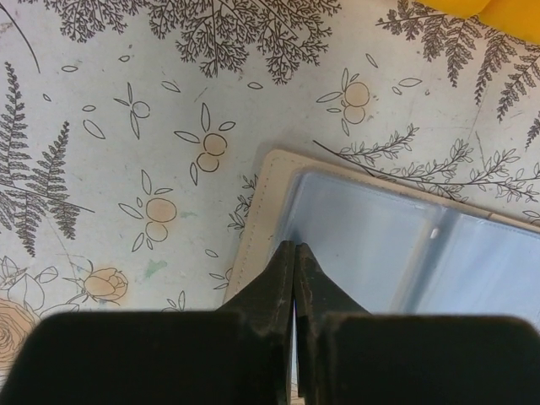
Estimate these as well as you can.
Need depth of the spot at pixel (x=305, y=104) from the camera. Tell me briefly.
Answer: Approximately 5.7 inches.
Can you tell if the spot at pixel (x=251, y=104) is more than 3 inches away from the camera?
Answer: yes
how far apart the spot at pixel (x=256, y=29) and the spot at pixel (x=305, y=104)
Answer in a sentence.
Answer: I get 1.3 inches.
